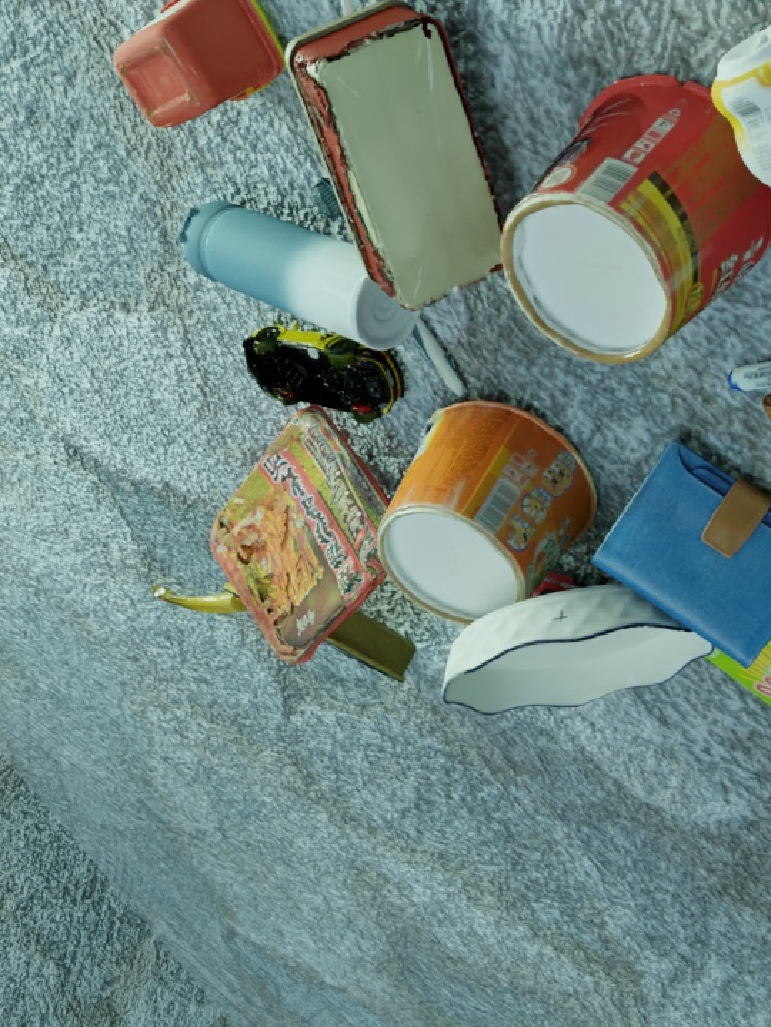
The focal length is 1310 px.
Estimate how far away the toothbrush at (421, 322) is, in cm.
96.5
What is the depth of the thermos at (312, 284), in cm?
95.9
